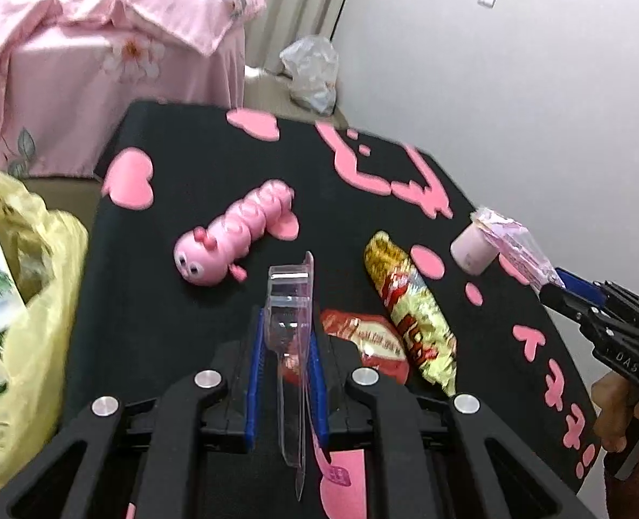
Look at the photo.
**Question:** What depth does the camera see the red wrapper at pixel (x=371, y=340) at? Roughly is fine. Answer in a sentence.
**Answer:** The red wrapper at pixel (x=371, y=340) lies at roughly 22 centimetres from the camera.

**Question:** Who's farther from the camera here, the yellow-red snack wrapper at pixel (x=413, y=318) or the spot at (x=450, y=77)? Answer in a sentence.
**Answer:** When the yellow-red snack wrapper at pixel (x=413, y=318) and the spot at (x=450, y=77) are compared by camera distance, the farther is the spot at (x=450, y=77).

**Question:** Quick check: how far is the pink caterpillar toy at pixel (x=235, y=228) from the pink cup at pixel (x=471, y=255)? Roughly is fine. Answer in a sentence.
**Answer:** The pink caterpillar toy at pixel (x=235, y=228) and the pink cup at pixel (x=471, y=255) sit about 27 centimetres from each other.

